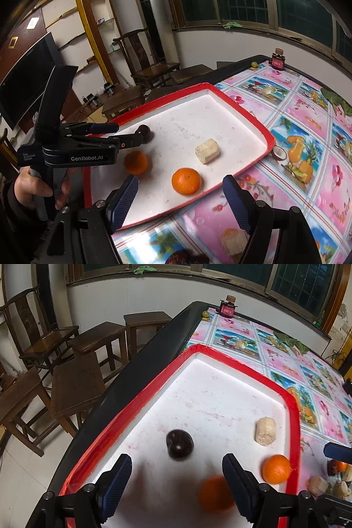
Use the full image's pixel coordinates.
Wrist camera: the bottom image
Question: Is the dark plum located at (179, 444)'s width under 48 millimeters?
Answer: Yes.

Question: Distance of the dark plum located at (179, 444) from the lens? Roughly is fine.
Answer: Around 143 millimeters.

